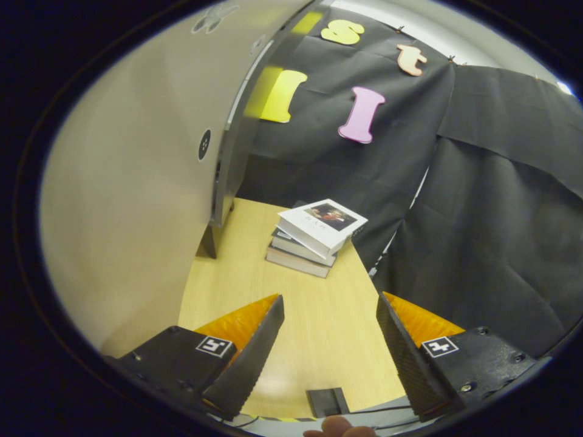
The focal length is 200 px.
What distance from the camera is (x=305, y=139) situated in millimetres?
724

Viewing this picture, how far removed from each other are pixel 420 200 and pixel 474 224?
0.341 meters

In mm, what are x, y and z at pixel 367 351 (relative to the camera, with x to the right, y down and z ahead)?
(129, 291, 272)

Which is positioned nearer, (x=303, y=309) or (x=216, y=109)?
(x=216, y=109)

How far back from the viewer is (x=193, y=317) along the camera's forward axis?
285 mm

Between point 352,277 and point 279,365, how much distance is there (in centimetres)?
32.1

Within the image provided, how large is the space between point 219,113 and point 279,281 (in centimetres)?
38.8

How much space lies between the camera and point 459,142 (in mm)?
582

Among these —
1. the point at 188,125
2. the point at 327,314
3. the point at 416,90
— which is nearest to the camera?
the point at 188,125

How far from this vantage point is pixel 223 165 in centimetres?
31.8

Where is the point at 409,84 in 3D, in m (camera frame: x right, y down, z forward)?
(0.511, -0.748, 0.593)

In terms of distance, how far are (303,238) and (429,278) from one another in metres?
0.694

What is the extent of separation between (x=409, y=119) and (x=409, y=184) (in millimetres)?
375

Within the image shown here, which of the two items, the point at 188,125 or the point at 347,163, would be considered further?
the point at 347,163

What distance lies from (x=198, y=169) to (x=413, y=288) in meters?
1.005

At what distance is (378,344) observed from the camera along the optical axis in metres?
0.287

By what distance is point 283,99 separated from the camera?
2.117 ft

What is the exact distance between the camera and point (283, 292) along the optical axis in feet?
1.299

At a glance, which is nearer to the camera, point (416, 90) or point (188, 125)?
point (188, 125)

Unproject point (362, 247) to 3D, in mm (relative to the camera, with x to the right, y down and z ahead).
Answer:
(381, 183, 1003)

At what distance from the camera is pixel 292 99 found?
0.652 m

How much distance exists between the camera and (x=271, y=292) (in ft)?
1.282

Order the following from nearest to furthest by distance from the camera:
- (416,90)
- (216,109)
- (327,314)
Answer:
1. (216,109)
2. (327,314)
3. (416,90)
